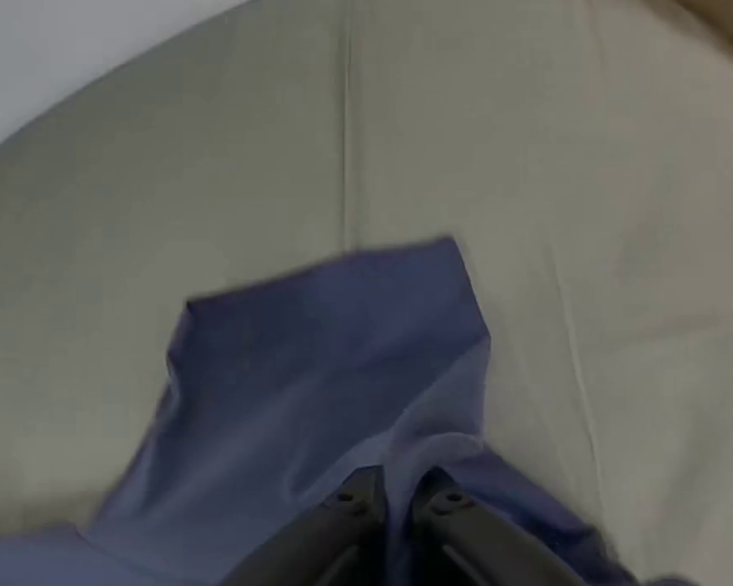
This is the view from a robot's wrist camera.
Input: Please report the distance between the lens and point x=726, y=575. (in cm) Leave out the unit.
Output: 12.2
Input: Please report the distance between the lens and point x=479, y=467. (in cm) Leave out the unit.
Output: 16.1
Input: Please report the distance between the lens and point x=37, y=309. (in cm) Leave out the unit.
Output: 30.1
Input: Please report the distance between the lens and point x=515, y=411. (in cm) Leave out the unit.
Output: 18.1
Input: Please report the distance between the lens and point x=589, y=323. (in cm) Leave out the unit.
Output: 19.1
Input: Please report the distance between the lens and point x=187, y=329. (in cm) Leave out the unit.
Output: 24.8
